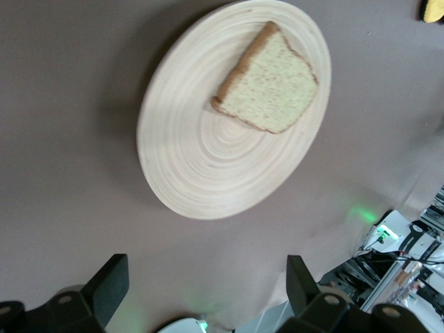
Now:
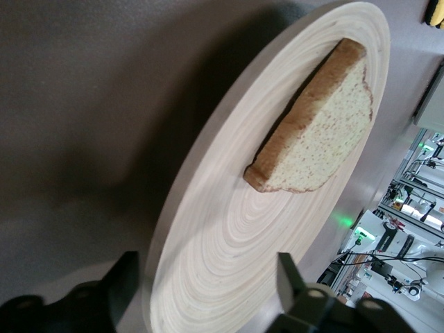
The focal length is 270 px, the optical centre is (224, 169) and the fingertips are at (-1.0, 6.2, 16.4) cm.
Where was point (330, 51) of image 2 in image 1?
[261, 28]
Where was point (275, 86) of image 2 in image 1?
[219, 43]
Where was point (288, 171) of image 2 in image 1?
[239, 104]
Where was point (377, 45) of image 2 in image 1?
[307, 28]
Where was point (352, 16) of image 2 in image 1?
[265, 7]
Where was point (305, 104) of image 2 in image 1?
[244, 59]
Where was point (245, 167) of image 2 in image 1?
[211, 97]
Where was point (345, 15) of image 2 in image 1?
[257, 6]
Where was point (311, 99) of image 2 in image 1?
[247, 56]
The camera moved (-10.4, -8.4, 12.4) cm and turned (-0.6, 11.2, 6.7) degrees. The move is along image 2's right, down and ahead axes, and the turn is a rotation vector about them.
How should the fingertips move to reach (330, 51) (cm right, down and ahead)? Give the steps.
Same point in image 1: (261, 28)
Lens distortion: small
Corrected for the turn = (261, 28) rotated by (0.6, -11.2, -6.7) degrees = (191, 24)
Disparity in x = 191 - 330 = -139 px
Pixels from centre = 191 - 224 = -33 px
Depth = (focal length · move right - pixels from centre · move ahead) / disparity = (270 · (-10.4) - (-33) · 12.4) / (-139) = (-2808 - (-409.2)) / (-139) = -2398.8 / (-139) = 17.3 cm
Right of the camera = (x - centre x) · depth / focal length = (330 - 224) · 17.3 / 270 = 6.8 cm
Down from the camera = (y - centre y) · depth / focal length = (51 - 169) · 17.3 / 270 = -7.6 cm
Offset = (right, down, depth) - fingertips = (6.8, -7.6, 17.3) - (-1.0, 6.2, 16.4) = (7.8, -13.8, 0.9) cm
Between the fingers? no
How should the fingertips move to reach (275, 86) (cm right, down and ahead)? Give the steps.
Same point in image 1: (219, 43)
Lens distortion: small
Corrected for the turn = (219, 43) rotated by (0.6, -11.2, -6.7) degrees = (150, 41)
Disparity in x = 150 - 275 = -125 px
Pixels from centre = 150 - 224 = -74 px
Depth = (focal length · move right - pixels from centre · move ahead) / disparity = (270 · (-10.4) - (-74) · 12.4) / (-125) = (-2808 - (-917.6)) / (-125) = -1890.4 / (-125) = 15.1 cm
Right of the camera = (x - centre x) · depth / focal length = (275 - 224) · 15.1 / 270 = 2.9 cm
Down from the camera = (y - centre y) · depth / focal length = (86 - 169) · 15.1 / 270 = -4.6 cm
Offset = (right, down, depth) - fingertips = (2.9, -4.6, 15.1) - (-1.0, 6.2, 16.4) = (3.9, -10.8, -1.3) cm
Between the fingers? no
